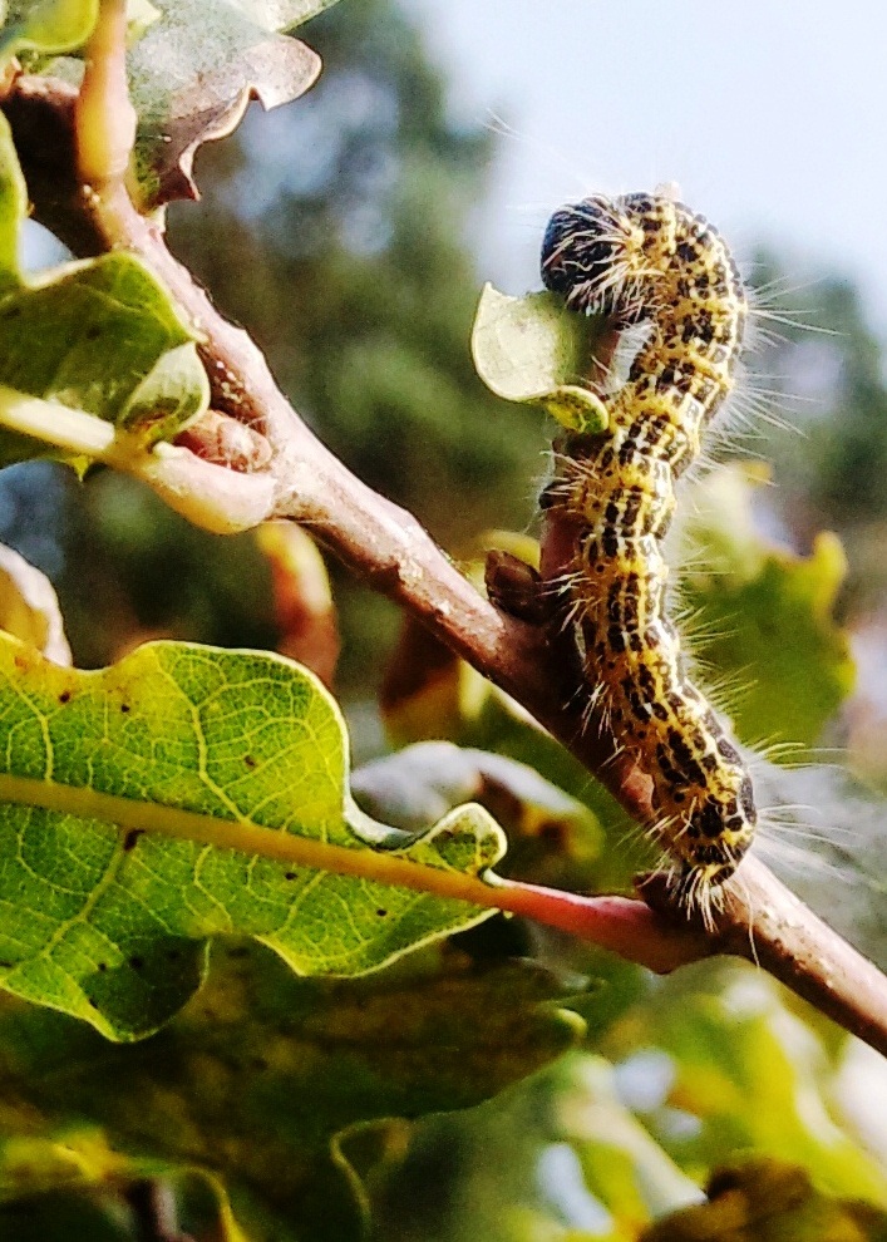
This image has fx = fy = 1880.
Lengthwise, the chewed leaf at (538, 355) comes in at around 0.4 in.
The span of the chewed leaf at (538, 355) from edge to edge is 0.3 in.
